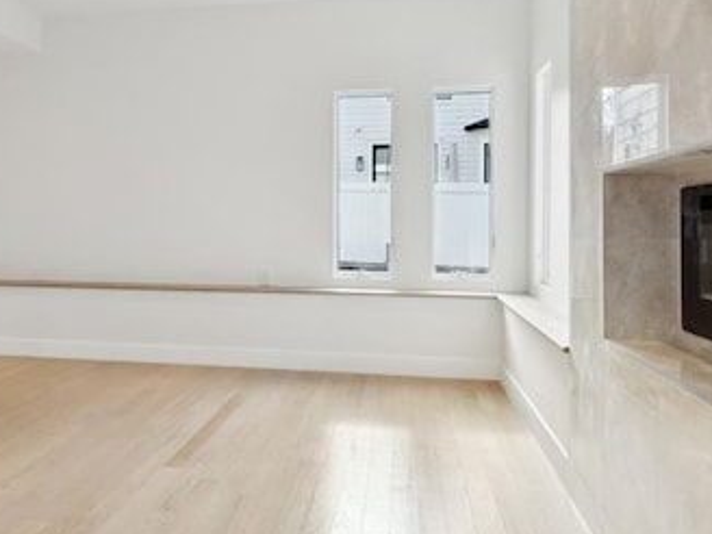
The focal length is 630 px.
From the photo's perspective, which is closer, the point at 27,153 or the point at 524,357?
the point at 524,357

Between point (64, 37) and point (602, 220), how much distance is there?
502 centimetres

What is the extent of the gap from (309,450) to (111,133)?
359cm

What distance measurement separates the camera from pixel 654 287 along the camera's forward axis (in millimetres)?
2277

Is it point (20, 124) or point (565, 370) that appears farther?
point (20, 124)

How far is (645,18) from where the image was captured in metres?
1.98

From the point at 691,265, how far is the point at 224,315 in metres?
3.72

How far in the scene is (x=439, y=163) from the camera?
525 cm

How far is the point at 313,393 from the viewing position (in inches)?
172

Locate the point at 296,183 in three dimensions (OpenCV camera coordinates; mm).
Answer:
(-522, -706, 5275)

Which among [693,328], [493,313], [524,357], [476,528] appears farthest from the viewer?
[493,313]

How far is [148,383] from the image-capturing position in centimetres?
453

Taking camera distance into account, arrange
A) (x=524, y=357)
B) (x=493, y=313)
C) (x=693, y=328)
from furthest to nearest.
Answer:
(x=493, y=313) > (x=524, y=357) > (x=693, y=328)

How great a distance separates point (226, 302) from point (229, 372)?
0.57 meters

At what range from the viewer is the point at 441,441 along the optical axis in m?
3.50

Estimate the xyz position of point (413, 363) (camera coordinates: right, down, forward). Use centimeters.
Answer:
(41, 73, 495)

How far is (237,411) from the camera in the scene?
12.8ft

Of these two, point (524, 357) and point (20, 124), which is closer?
point (524, 357)

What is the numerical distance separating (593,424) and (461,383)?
235 cm

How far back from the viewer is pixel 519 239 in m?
5.10

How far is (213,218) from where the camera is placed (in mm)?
5339

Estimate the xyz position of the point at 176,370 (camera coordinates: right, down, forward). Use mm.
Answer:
(-1449, 823, 4964)

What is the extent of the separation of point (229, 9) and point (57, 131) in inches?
75.0
